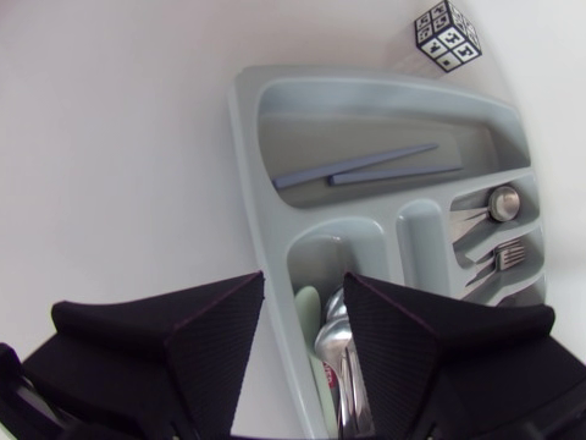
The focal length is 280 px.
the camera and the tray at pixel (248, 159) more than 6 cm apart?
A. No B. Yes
B. Yes
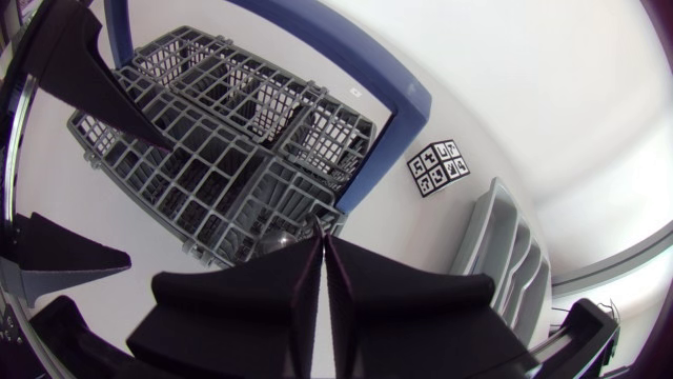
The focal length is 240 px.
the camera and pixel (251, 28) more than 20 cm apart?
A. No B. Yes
B. Yes
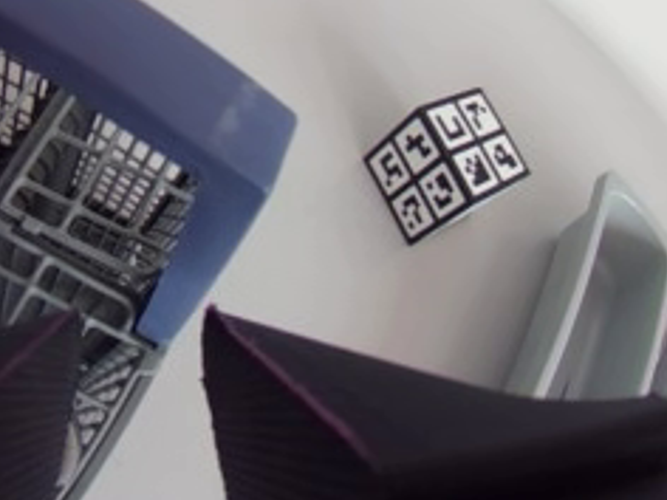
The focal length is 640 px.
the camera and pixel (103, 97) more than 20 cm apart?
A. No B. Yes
A. No
